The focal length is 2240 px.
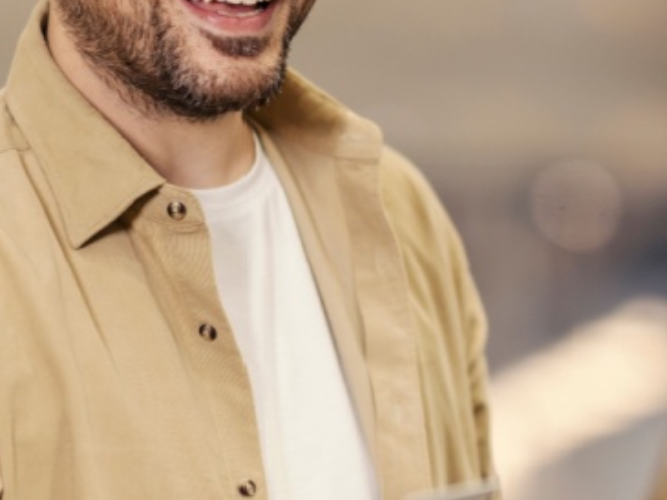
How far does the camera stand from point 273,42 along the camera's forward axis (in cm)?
156

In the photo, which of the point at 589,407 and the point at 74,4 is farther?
the point at 589,407

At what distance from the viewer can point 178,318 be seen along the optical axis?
5.07ft

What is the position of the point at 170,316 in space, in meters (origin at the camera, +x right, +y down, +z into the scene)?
(-0.11, 0.05, 1.55)

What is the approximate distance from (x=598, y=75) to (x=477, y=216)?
3.29 ft

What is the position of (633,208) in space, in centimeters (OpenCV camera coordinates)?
(161, -22, 1196)

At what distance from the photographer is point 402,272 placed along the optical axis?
1.69 meters

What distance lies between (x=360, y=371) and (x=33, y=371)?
273 mm

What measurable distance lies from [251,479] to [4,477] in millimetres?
178

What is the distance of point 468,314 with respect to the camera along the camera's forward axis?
6.04ft

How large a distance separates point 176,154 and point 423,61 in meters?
9.87

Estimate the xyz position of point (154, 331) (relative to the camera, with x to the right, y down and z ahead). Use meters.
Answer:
(-0.12, 0.05, 1.52)

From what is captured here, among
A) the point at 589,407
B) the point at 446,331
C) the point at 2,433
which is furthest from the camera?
the point at 589,407

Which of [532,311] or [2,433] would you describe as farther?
[532,311]

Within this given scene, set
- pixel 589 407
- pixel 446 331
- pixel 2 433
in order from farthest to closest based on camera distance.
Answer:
pixel 589 407 → pixel 446 331 → pixel 2 433

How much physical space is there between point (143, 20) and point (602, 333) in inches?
404

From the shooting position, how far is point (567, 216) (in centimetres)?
1191

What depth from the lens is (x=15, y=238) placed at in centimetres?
150

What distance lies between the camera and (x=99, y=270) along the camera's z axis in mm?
1529

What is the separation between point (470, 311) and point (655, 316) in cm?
993

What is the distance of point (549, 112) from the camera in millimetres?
11799

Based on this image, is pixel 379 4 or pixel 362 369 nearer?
pixel 362 369

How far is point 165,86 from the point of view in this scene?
1.55 meters
